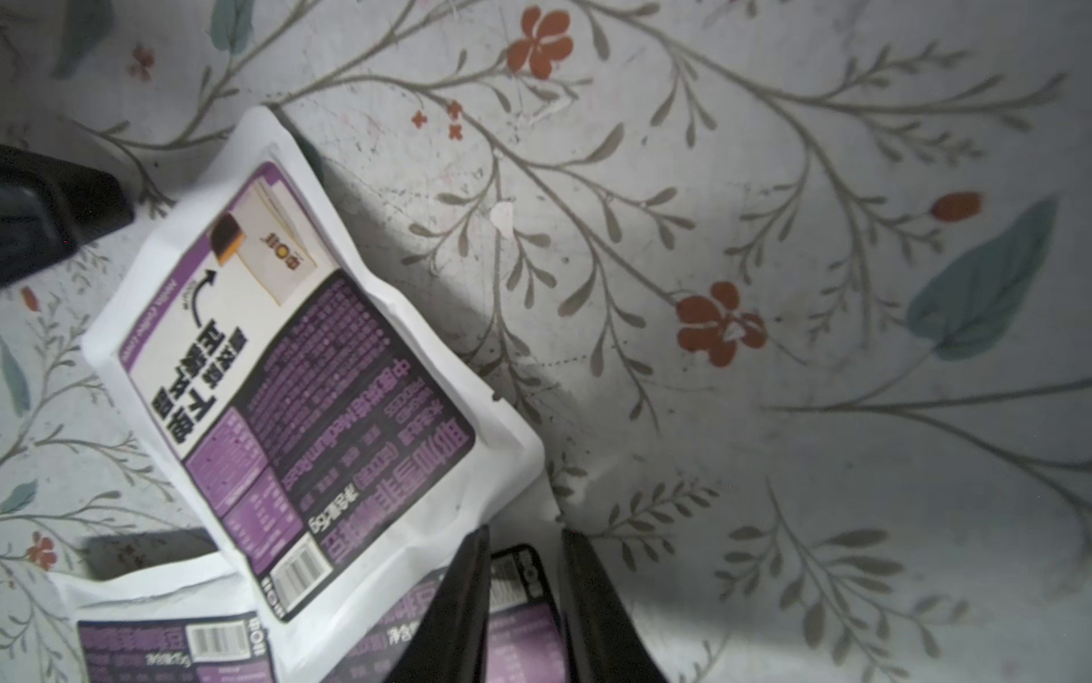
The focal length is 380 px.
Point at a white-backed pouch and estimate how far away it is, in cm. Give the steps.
Pixel: (339, 449)
Edge pixels: (150, 236), (426, 573)
Apparent size = √((426 − 150)² + (573 − 236)²) = 436 px
Real size ≈ 12.1 cm
Distance from the camera = focal length × real size ÷ apparent size = 380 × 12.1 ÷ 436 = 10.5 cm
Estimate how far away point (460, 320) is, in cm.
10.3
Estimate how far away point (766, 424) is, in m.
0.090
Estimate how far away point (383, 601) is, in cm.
10.0
